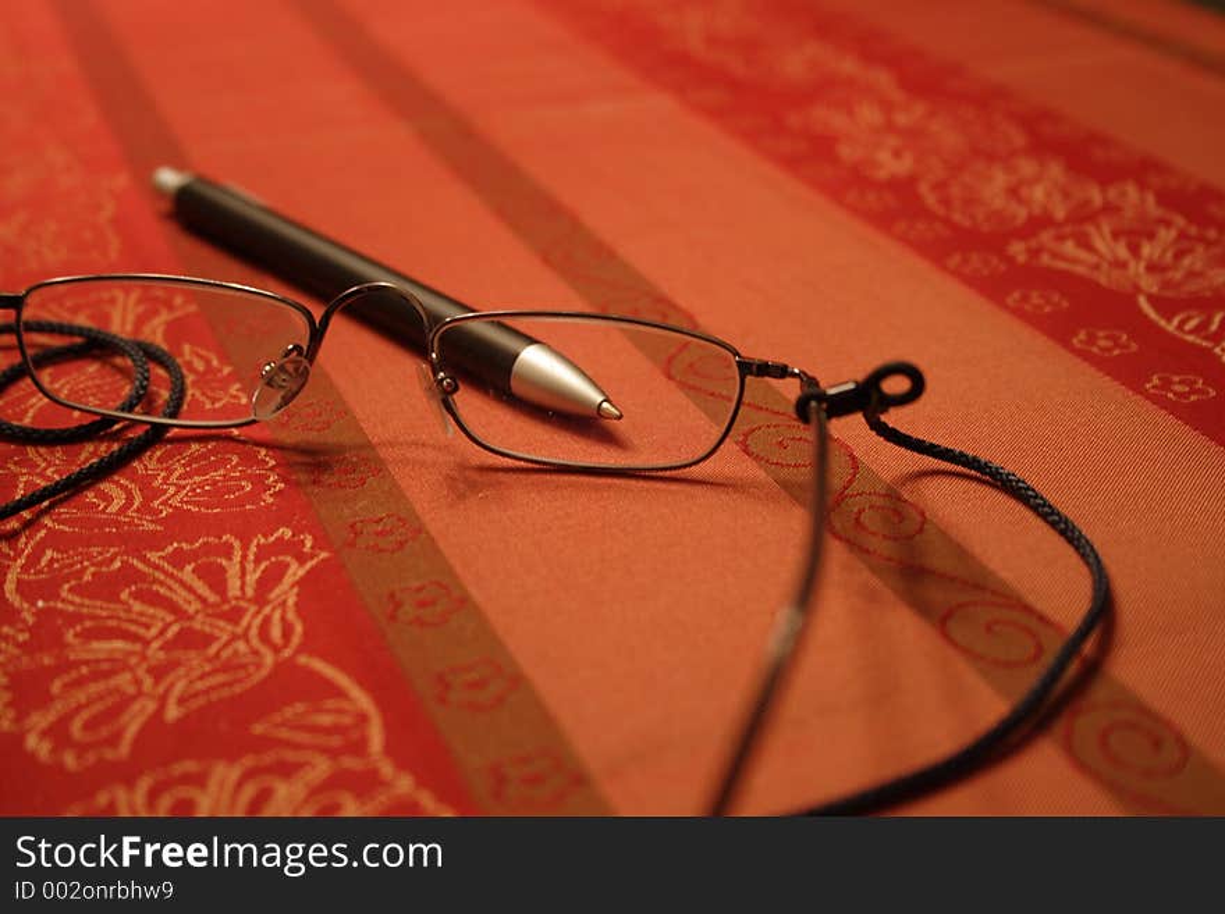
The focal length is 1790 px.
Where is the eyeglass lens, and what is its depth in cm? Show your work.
Position in the image: (631, 379)
Edges: (455, 393), (737, 398)
Size in pixels = sqrt((737 - 455)^2 + (398 - 393)^2) = 282 px
Real size: about 4.9 cm
Depth = focal length * real size / size in pixels = 1790 * 4.9 / 282 = 31.1 cm
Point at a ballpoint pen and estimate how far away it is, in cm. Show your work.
Position in the image: (387, 316)
Edges: (153, 178), (617, 416)
Size in pixels = sqrt((617 - 153)^2 + (416 - 178)^2) = 521 px
Real size: about 9.9 cm
Depth = focal length * real size / size in pixels = 1790 * 9.9 / 521 = 34.0 cm
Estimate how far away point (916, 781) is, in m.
0.24
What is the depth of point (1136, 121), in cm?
43.4
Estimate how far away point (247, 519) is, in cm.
28.8
